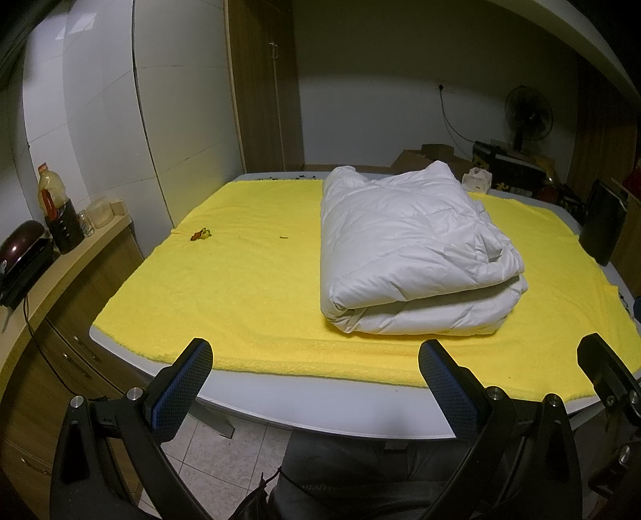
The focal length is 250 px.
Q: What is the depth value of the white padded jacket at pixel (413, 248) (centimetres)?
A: Estimated at 27.7 centimetres.
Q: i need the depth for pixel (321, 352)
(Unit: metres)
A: Approximately 0.301 metres.
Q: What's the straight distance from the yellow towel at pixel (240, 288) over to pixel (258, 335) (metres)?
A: They're about 0.100 metres apart.
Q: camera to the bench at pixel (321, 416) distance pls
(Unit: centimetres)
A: The camera is 24.1 centimetres from the bench at pixel (321, 416).
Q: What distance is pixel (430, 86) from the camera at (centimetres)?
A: Pixel (430, 86) sits about 139.4 centimetres away.
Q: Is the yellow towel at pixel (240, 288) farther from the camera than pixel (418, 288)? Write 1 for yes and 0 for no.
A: 1
